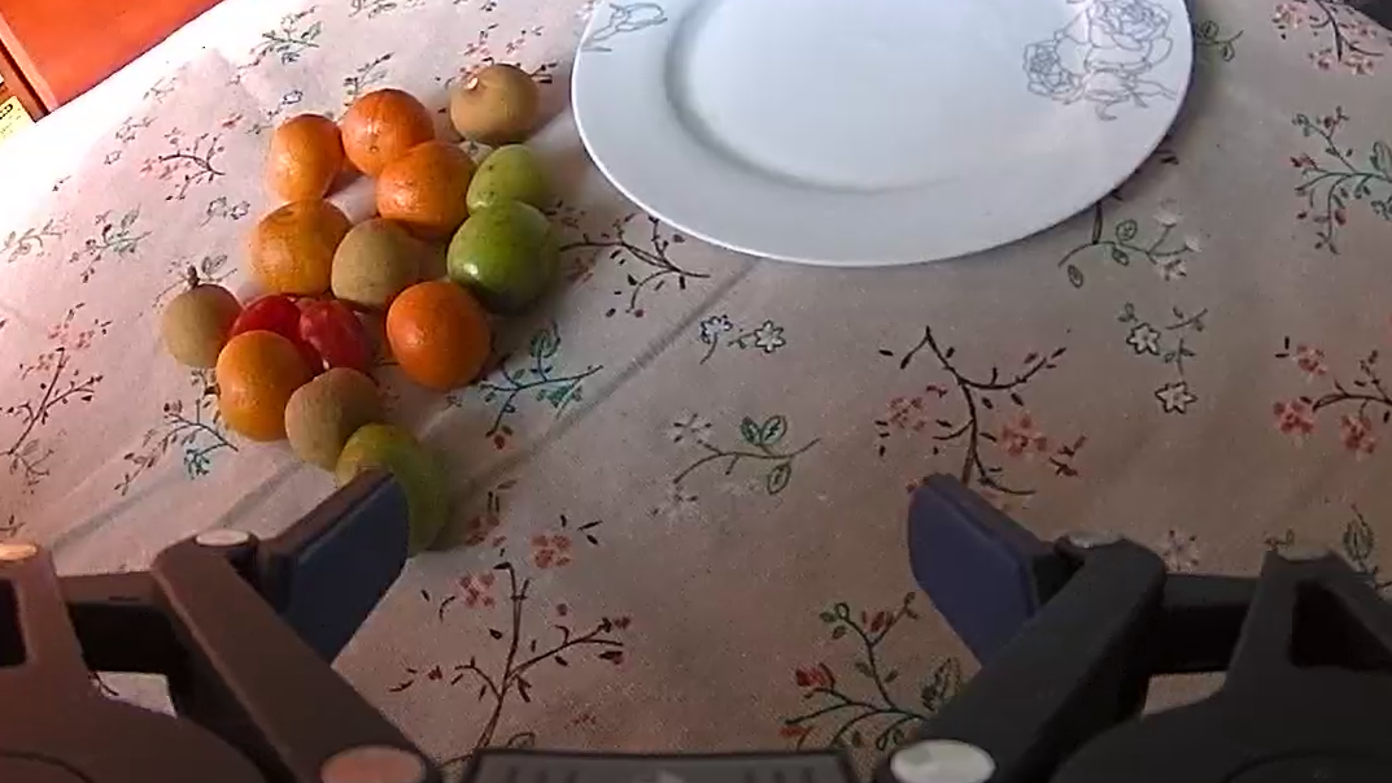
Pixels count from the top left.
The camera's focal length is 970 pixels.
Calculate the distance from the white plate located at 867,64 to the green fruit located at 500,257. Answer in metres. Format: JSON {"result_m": 0.135}
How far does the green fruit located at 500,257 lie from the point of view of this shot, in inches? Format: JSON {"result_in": 10.5}
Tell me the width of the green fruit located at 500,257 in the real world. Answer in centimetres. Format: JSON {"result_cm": 3.0}
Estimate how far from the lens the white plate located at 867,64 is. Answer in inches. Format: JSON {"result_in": 12.1}
